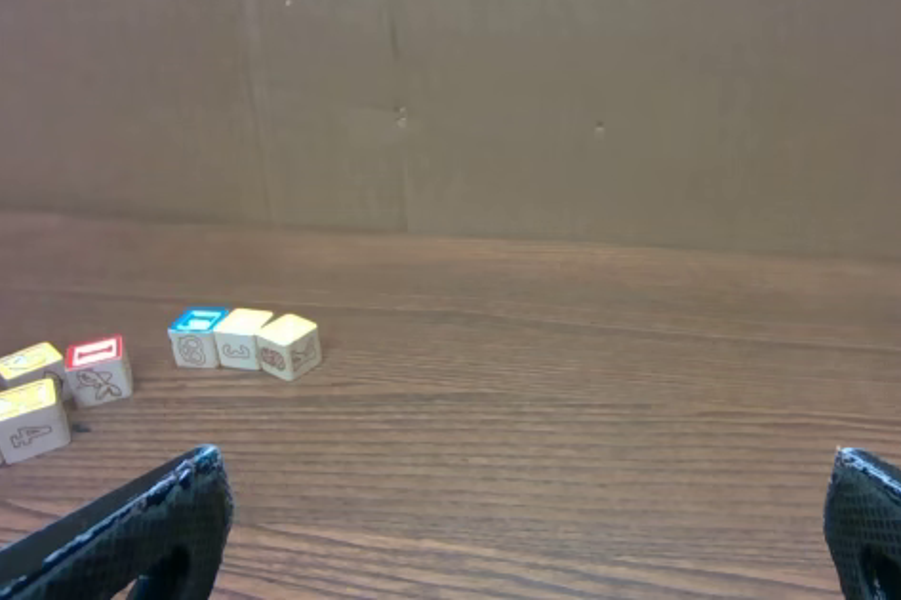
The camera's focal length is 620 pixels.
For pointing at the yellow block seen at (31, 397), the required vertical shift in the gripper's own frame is down.
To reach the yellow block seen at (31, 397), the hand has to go left.
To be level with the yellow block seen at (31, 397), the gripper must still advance 21.1 centimeters.
